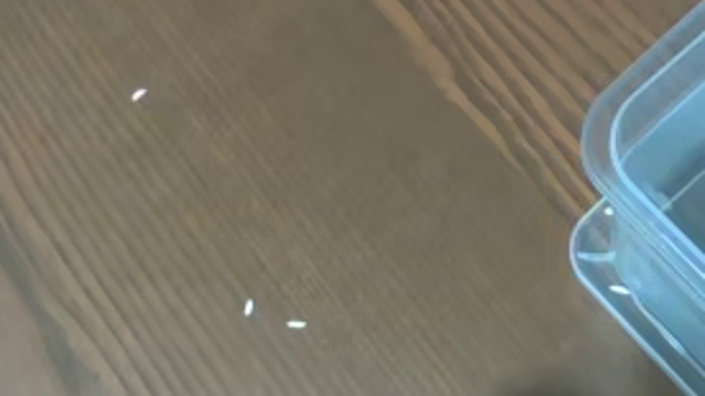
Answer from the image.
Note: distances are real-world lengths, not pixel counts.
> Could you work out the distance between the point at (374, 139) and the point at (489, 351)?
10.3 cm
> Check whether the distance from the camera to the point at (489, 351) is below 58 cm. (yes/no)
Yes
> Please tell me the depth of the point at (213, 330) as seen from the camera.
34.0 cm
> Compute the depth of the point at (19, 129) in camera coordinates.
39.9 cm
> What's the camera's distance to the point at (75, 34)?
41.2 cm
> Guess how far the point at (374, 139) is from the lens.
35.6 cm
